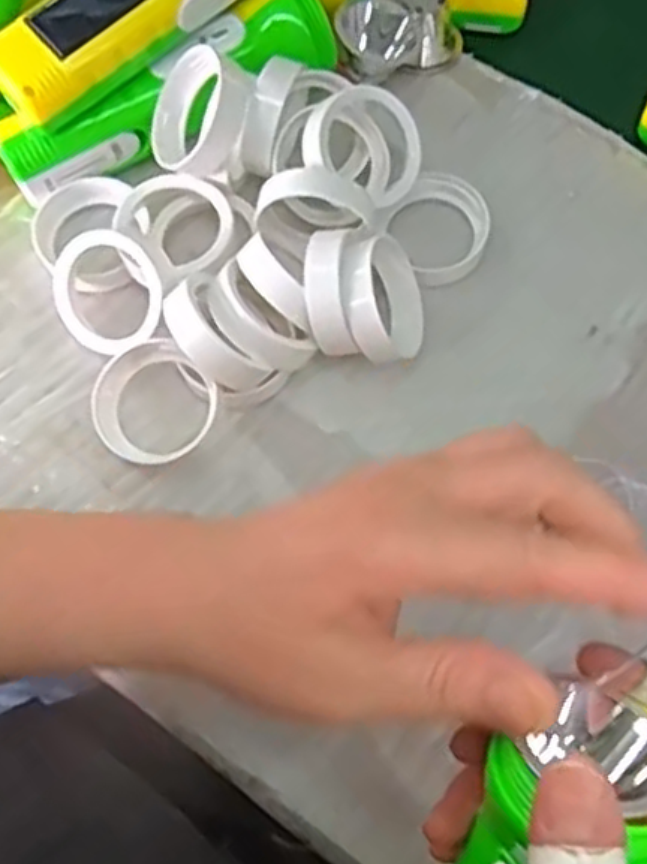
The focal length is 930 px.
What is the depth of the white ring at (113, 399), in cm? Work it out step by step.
Endpoints: (107, 361), (197, 448)
True size ≈ 5.3 cm
Size in pixels = √((197 − 107)² + (448 − 361)²) = 125 px
Depth = focal length × true size / size in pixels = 930 × 5.3 / 125 = 39.4 cm
